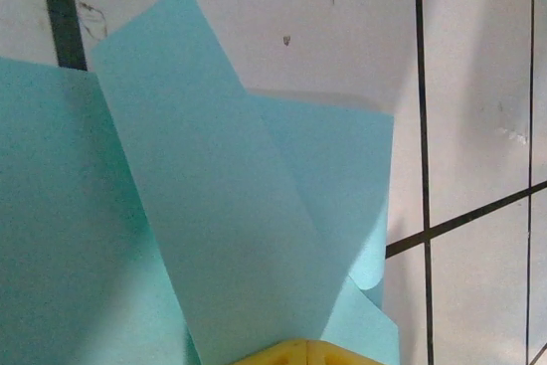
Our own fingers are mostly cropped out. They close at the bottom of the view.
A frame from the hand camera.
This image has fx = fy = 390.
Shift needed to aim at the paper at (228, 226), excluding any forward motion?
1.5cm to the left and 3.6cm up
